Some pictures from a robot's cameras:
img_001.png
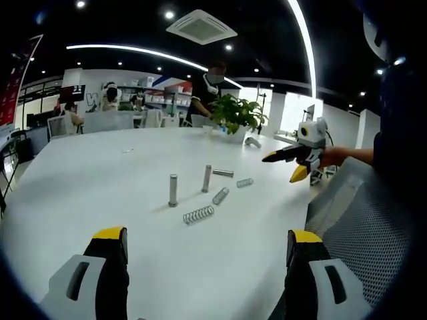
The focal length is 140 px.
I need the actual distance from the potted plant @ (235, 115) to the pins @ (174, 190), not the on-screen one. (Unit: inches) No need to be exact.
About 29 inches.
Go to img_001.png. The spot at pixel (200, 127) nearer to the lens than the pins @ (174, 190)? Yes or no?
No.
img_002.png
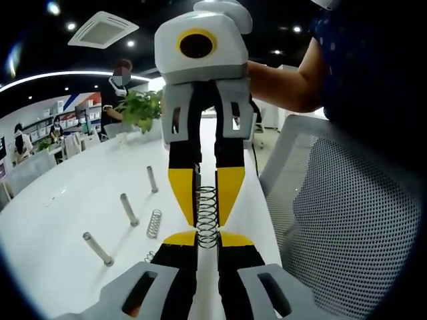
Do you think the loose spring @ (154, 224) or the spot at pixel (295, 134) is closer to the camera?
The loose spring @ (154, 224).
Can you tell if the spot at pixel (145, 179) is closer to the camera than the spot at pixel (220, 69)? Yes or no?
No.
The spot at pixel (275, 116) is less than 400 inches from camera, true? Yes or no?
Yes.
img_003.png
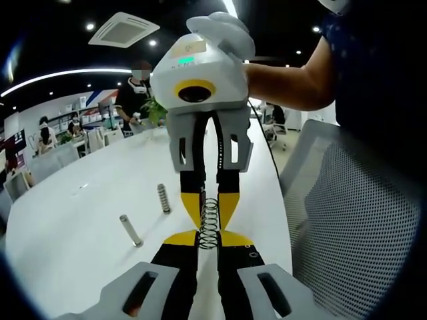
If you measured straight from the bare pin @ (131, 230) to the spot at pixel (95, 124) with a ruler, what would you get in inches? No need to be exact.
About 192 inches.
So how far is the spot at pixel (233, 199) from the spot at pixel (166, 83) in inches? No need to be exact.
About 5 inches.
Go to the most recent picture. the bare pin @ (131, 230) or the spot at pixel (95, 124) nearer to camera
The bare pin @ (131, 230).
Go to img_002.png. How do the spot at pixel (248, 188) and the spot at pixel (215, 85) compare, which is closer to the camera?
The spot at pixel (215, 85).
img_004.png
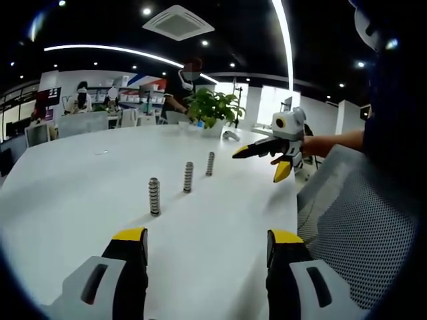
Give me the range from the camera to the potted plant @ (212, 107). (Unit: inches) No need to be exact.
About 32 inches.
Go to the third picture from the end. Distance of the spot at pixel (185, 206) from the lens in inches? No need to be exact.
About 4 inches.
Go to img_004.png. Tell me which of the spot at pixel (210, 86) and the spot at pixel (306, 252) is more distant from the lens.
The spot at pixel (210, 86).
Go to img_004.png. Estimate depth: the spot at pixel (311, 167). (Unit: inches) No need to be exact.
About 136 inches.
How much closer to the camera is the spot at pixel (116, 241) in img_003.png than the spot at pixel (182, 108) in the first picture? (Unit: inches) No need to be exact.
182 inches.
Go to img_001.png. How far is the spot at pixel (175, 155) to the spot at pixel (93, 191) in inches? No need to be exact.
About 13 inches.
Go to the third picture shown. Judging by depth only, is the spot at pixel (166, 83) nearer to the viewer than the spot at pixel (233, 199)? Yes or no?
Yes.
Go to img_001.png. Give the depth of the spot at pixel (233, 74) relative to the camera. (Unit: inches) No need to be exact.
About 178 inches.
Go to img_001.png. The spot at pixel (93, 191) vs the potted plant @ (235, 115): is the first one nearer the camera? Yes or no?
Yes.
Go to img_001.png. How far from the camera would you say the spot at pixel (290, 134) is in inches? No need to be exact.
About 137 inches.
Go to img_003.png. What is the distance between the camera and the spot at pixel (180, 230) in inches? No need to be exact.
About 8 inches.
